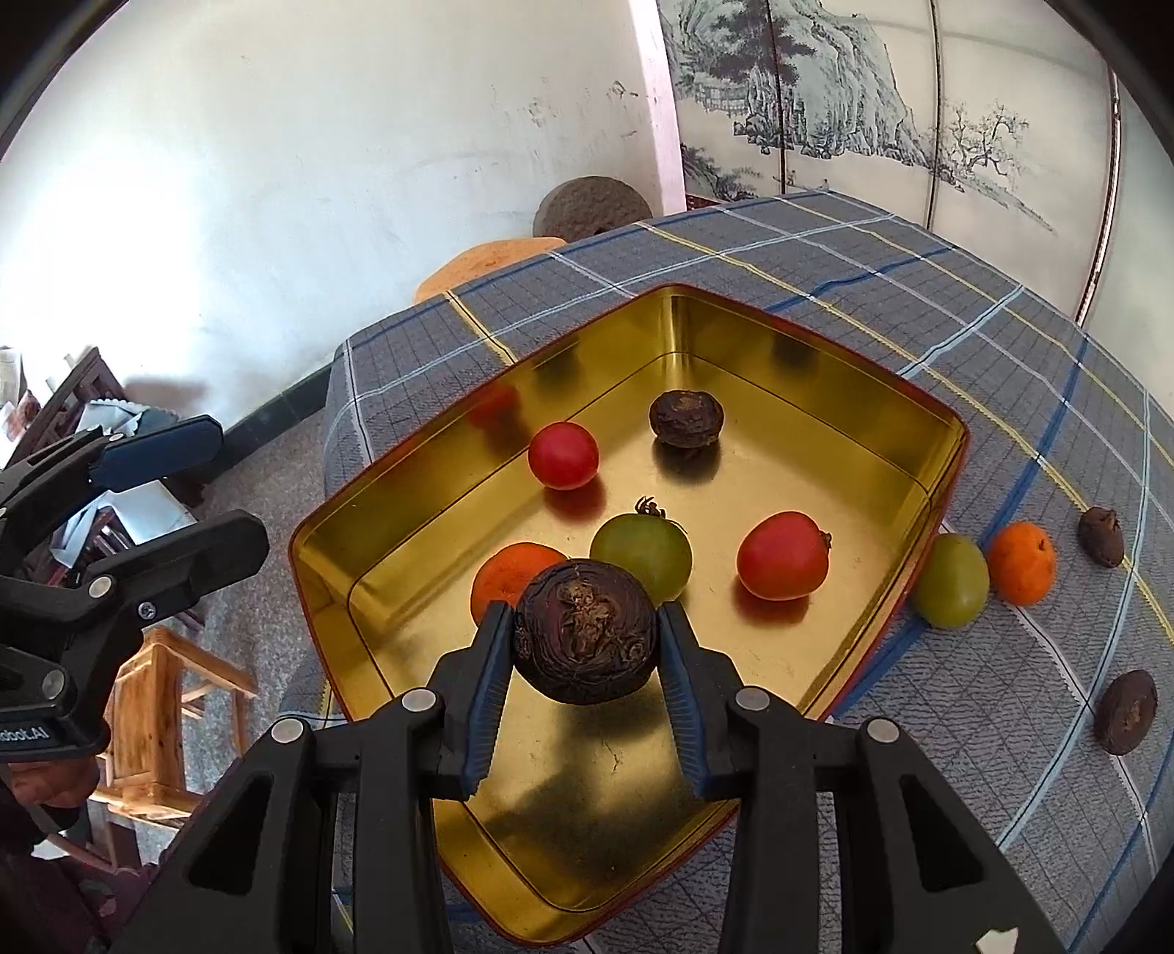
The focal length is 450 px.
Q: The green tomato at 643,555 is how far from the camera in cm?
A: Roughly 14.8 centimeters.
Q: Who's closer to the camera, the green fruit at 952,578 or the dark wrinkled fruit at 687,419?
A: The green fruit.
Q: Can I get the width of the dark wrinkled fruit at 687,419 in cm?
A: Roughly 3.5 centimeters.
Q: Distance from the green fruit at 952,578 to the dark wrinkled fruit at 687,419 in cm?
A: Roughly 13.1 centimeters.
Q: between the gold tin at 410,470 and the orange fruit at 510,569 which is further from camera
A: The gold tin.
